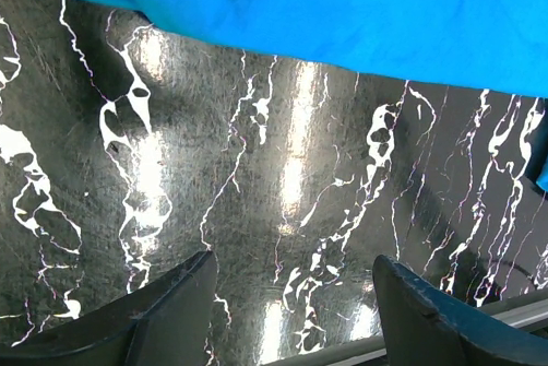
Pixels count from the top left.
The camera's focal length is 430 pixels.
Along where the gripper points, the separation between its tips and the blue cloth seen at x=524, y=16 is 216 mm.
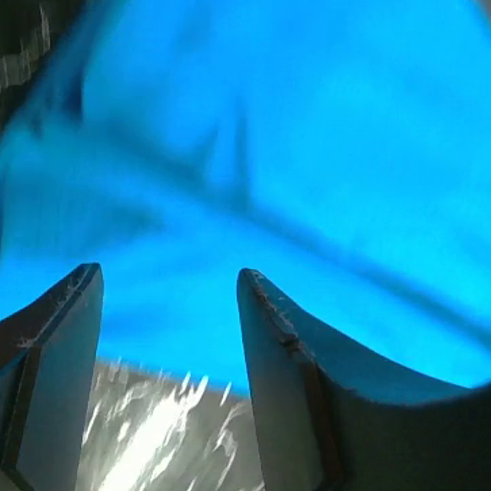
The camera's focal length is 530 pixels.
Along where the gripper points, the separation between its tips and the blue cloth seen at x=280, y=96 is 83 mm.
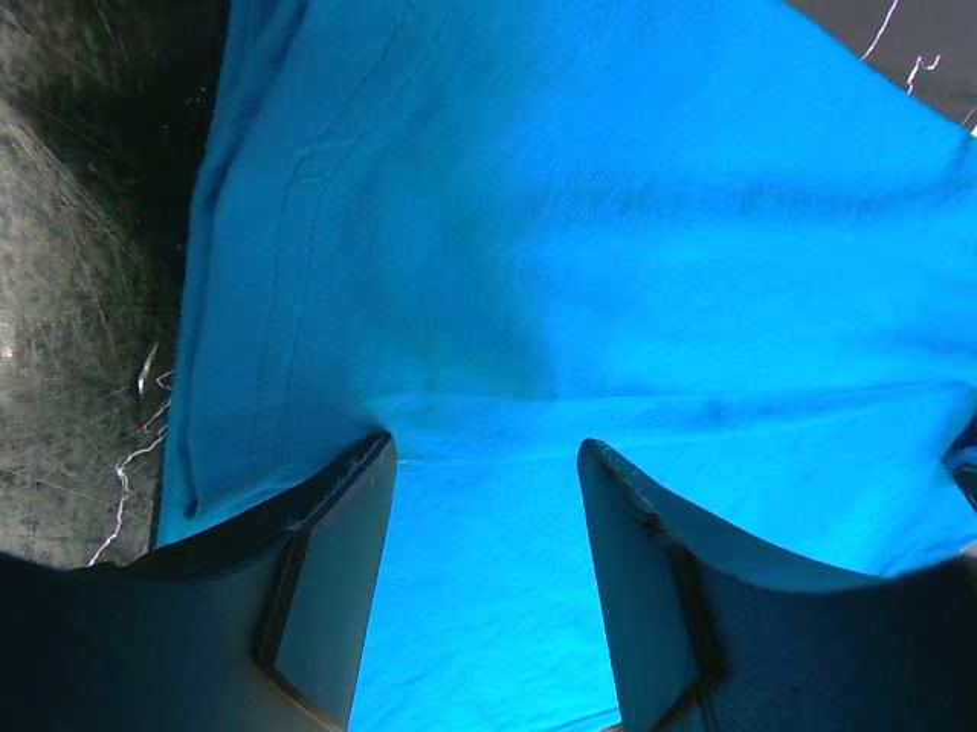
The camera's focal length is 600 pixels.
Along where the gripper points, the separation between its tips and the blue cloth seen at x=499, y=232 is 33 mm.
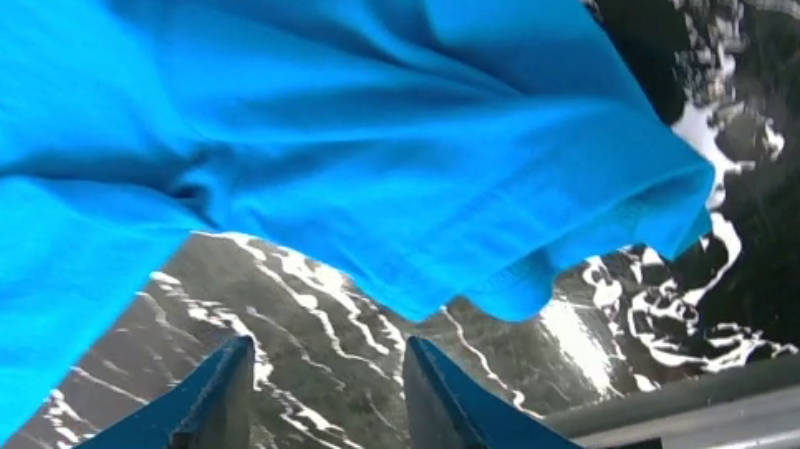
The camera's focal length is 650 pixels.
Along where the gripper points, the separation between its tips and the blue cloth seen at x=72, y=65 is 107 mm.
